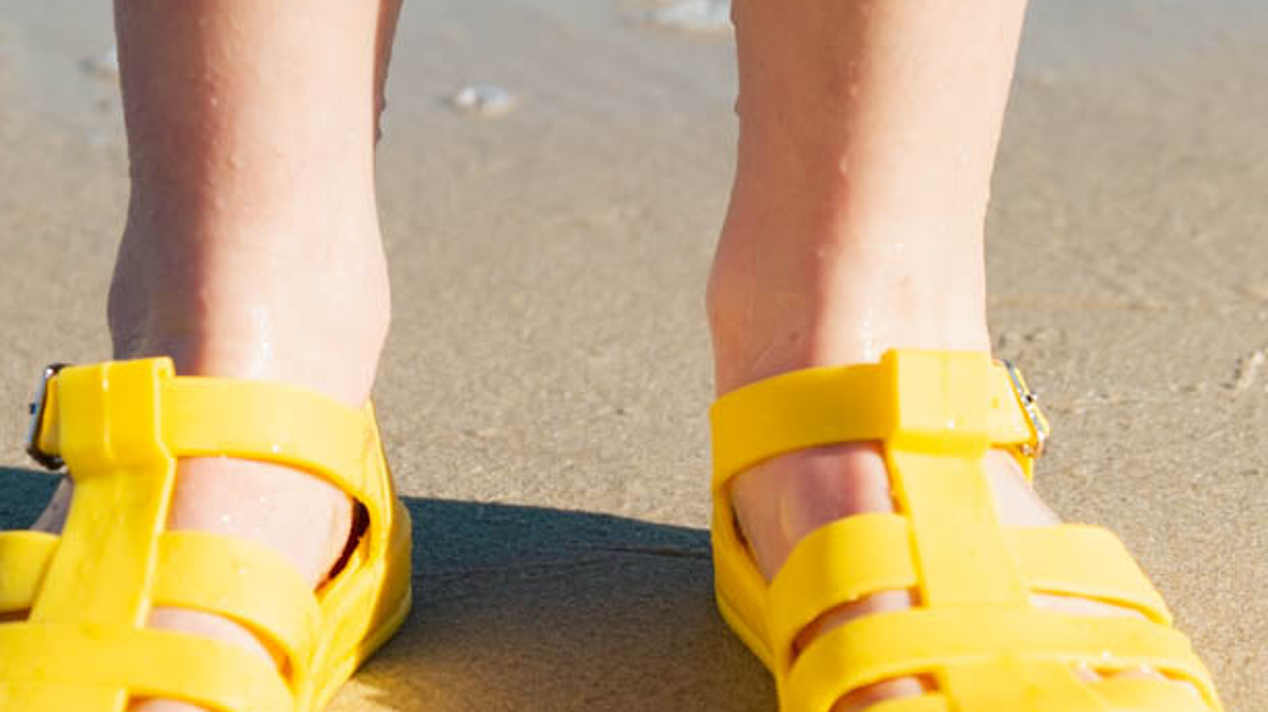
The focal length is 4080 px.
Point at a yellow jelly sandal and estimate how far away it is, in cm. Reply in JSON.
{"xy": [100, 653], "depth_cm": 66.9}
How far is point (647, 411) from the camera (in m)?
0.839
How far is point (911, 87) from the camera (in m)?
0.710
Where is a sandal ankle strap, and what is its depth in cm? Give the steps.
Position in the image: (880, 409)
Edges: (711, 422), (1033, 395)
Apparent size = √((1033 - 711)² + (422 - 395)²) = 323 px
Actual size ≈ 5.6 cm
Depth = focal length × actual size / apparent size = 4080 × 5.6 / 323 = 70.7 cm
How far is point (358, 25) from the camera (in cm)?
71.7
